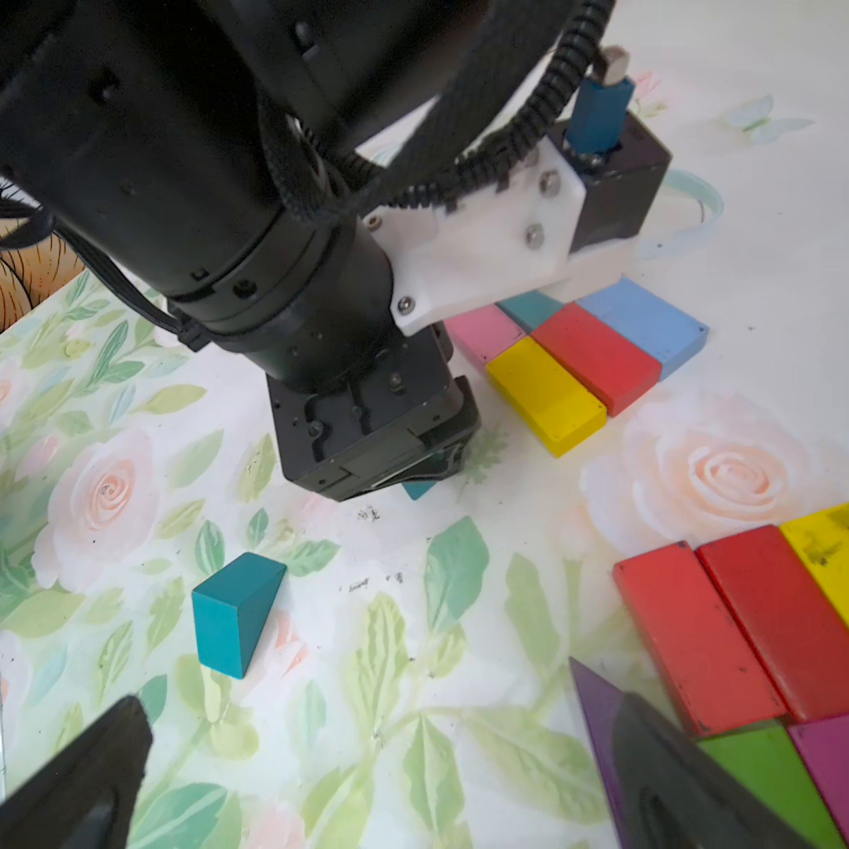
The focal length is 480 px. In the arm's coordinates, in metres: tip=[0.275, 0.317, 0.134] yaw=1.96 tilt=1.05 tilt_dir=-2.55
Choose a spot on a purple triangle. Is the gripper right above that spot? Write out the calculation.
Purple triangle: at (599, 697)
Spot straight below the gripper: (479, 737)
Gap right in the image ≈ 0.047 m
Gap up in the image ≈ 0.011 m
Image right, in the arm's axes = (cos(yaw), sin(yaw)) = (cos(1.96), sin(1.96)) = (-0.379, 0.925)
Image up, in the arm's axes = (-sin(yaw), cos(yaw)) = (-0.925, -0.379)
Move = gap right × image right + gap up × image up = 0.047 × (-0.379, 0.925) + 0.011 × (-0.925, -0.379) = (-0.028, 0.039) m
Target = tip + move = (0.275, 0.317) + (-0.028, 0.039) = (0.247, 0.356) m
Length of the move = √((-0.028)² + 0.039²) = 0.048 m
Lined up (within 0.02 m)? 0.048 ≥ 0.02, so no
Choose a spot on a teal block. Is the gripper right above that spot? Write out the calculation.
Teal block: at (231, 599)
Spot straight below the gripper: (479, 737)
Gap right in the image ≈ -0.110 m
Gap up in the image ≈ 0.054 m
Image right, in the arm's axes = (cos(yaw), sin(yaw)) = (cos(1.96), sin(1.96)) = (-0.379, 0.925)
Image up, in the arm's axes = (-sin(yaw), cos(yaw)) = (-0.925, -0.379)
Move = gap right × image right + gap up × image up = -0.110 × (-0.379, 0.925) + 0.054 × (-0.925, -0.379) = (-0.008, -0.122) m
Target = tip + move = (0.275, 0.317) + (-0.008, -0.122) = (0.267, 0.195) m
Length of the move = √((-0.008)² + (-0.122)²) = 0.122 m
Lined up (within 0.02 m)? 0.122 ≥ 0.02, so no
